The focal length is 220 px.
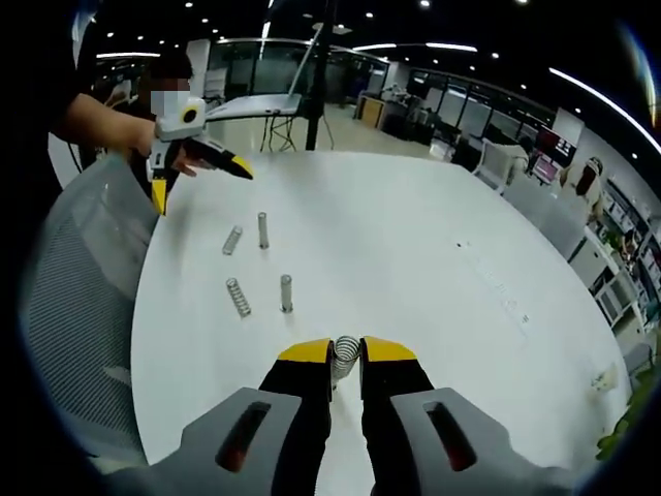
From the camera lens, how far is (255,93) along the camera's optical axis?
4.091 metres

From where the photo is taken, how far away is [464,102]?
3994 mm

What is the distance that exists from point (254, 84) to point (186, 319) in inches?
223.89

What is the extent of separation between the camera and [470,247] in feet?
1.411

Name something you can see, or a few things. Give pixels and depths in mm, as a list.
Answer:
- spring (347, 352): 115 mm

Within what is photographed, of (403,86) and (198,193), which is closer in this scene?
(198,193)

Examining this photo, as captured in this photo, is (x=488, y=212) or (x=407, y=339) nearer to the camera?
(x=407, y=339)

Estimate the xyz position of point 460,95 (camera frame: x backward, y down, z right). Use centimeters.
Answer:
(-399.0, -378.5, 308.5)

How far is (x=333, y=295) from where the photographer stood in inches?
11.02

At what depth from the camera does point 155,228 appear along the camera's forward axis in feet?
0.983

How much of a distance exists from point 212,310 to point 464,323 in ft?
1.135

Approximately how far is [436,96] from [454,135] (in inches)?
52.89

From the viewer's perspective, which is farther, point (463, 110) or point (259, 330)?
point (463, 110)

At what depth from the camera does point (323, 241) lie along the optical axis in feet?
1.167

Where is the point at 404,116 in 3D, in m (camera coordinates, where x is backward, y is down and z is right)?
(-4.408, -3.038, 1.553)

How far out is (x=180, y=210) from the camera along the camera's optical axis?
348 millimetres

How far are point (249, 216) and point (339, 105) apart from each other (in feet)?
18.783

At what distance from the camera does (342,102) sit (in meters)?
4.851
